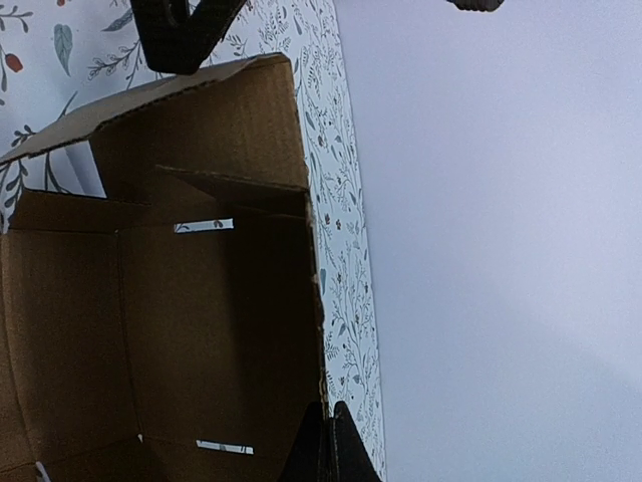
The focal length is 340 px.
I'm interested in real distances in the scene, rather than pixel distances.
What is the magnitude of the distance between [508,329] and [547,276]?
0.11 meters

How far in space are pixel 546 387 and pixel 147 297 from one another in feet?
2.08

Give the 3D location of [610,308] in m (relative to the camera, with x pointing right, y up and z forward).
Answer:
(0.500, -0.121, 0.440)

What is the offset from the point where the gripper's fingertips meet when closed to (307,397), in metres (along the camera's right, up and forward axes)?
(-0.008, -0.016, 0.045)

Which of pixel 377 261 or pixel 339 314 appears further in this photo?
pixel 377 261

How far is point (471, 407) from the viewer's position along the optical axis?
534 mm

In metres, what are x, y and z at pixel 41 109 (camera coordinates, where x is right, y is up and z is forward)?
(-0.135, 0.062, 0.118)

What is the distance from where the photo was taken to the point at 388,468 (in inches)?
23.32

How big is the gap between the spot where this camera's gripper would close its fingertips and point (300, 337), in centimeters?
4.9

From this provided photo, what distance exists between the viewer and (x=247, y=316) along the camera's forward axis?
14.6 cm

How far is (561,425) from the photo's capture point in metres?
0.46

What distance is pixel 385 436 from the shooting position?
23.46 inches

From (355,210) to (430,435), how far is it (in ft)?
1.48

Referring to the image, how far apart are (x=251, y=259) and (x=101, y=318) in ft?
0.27

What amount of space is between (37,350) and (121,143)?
0.10 metres

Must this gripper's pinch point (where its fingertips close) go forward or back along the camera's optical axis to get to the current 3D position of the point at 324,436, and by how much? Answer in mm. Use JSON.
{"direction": "back", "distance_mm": 20}

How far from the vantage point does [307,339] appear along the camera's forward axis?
0.14 meters

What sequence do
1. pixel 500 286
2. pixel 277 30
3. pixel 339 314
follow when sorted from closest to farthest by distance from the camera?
pixel 277 30 < pixel 339 314 < pixel 500 286

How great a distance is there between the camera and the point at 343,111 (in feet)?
1.86

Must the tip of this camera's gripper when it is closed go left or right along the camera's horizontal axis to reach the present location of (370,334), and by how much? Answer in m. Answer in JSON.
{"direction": "right", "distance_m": 0.081}

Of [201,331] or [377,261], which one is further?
[377,261]

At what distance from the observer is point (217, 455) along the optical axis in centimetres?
14.3

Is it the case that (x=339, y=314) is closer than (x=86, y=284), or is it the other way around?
(x=86, y=284)

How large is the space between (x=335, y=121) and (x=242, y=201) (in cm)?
42.1

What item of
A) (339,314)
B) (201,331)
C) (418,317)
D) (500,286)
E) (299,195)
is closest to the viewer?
(299,195)

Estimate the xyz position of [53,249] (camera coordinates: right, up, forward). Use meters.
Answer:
(-0.120, -0.005, 0.120)

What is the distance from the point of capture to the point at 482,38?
51.7 centimetres
